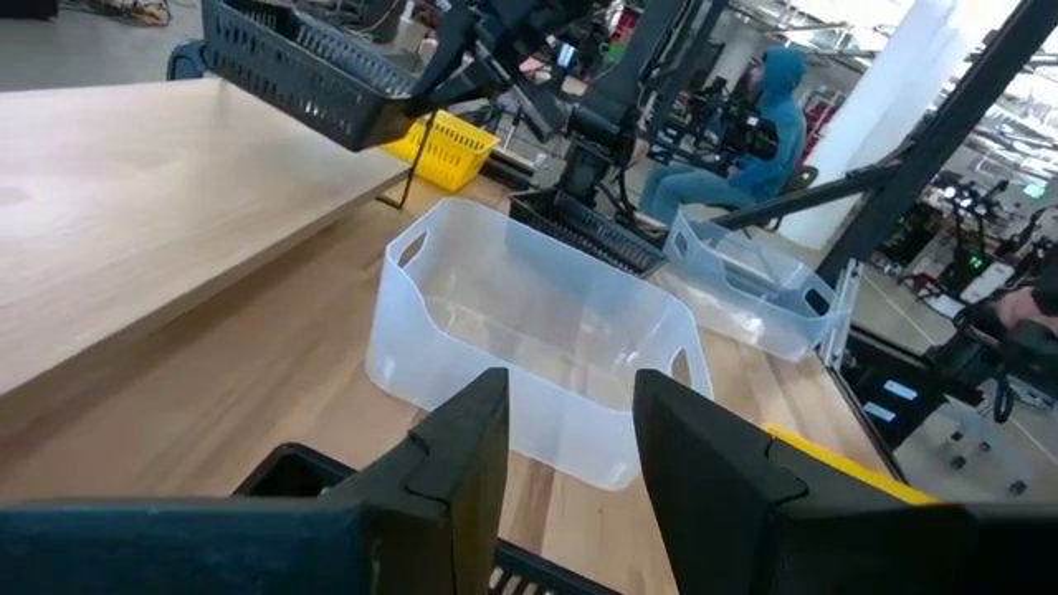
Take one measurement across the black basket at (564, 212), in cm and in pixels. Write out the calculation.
Real span ≈ 17.9 cm
Opposite edges: (516, 196), (661, 264)
Apparent span = sqrt((661 - 516)^2 + (264 - 196)^2) = 160 px
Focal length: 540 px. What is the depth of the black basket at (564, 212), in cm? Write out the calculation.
Depth = focal length * real span / apparent span = 540 * 17.9 / 160 = 60.4 cm
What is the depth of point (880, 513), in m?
0.044
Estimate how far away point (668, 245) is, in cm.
64.0
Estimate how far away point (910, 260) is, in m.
4.011
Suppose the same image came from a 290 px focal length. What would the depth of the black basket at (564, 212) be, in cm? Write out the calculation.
Depth = focal length * real span / apparent span = 290 * 17.9 / 160 = 32.4 cm
